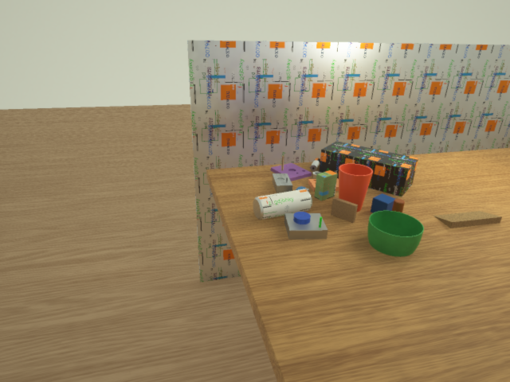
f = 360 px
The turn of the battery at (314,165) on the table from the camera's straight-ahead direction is 19 deg.
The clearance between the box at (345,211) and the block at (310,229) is 4.6 centimetres.
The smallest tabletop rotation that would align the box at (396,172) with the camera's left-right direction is 36 deg.
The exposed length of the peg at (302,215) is 1.2 centimetres.
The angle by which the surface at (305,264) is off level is 0 deg.
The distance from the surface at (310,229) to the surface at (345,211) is 12.4 centimetres.
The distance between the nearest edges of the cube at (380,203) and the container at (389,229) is 5.7 centimetres.
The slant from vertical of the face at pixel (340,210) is 0 deg.
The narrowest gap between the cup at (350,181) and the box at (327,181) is 2.7 centimetres.
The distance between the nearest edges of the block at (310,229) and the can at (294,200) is 1.0 centimetres.
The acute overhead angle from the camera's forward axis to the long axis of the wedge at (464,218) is 76 deg.
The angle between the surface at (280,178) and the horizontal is 0 deg.
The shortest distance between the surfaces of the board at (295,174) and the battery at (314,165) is 2.4 centimetres.
